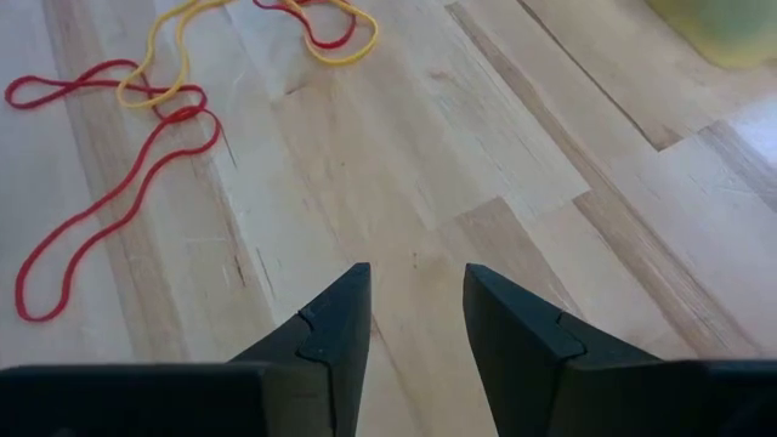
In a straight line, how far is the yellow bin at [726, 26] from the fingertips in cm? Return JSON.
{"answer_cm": 27.1}
